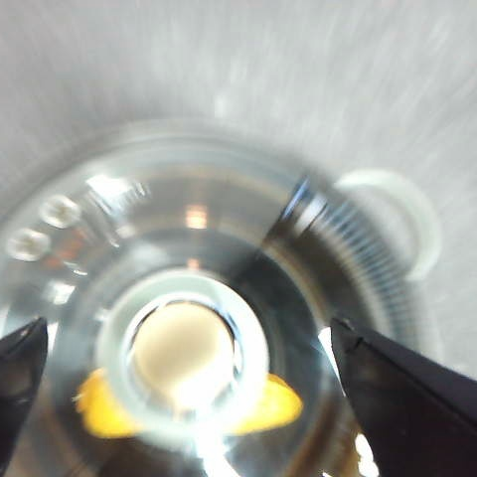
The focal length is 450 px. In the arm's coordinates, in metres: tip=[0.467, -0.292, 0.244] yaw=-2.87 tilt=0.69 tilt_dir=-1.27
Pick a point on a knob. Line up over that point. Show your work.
Knob: at (183, 346)
Spot straight below the gripper: (193, 343)
Offset right in the picture ~ -0.004 m
Offset up in the picture ~ -0.001 m
Picture right, in the arm's axes = (cos(yaw), sin(yaw)) = (cos(-2.87), sin(-2.87)) = (-0.963, -0.268)
Picture up, in the arm's axes = (-sin(yaw), cos(yaw)) = (0.268, -0.963)
Move = offset right * picture right + offset up * picture up = -0.004 * (-0.963, -0.268) + (-0.001) * (0.268, -0.963) = (0.004, 0.002) m
New position = tip + move = (0.467, -0.292) + (0.004, 0.002) = (0.471, -0.290) m
Distance to move = sqrt(0.004**2 + 0.002**2) = 0.004 m
Lined up already (within 0.02 m)? 0.004 < 0.02, so yes
